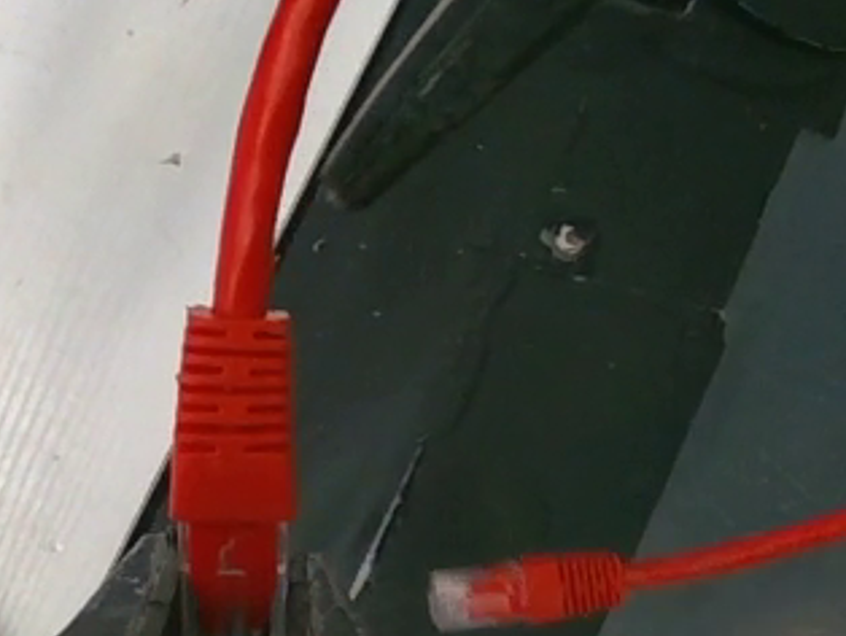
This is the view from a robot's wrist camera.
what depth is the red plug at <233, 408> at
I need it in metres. 0.122
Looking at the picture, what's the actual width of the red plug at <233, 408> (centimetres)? 1.3
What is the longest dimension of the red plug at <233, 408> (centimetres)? 3.3
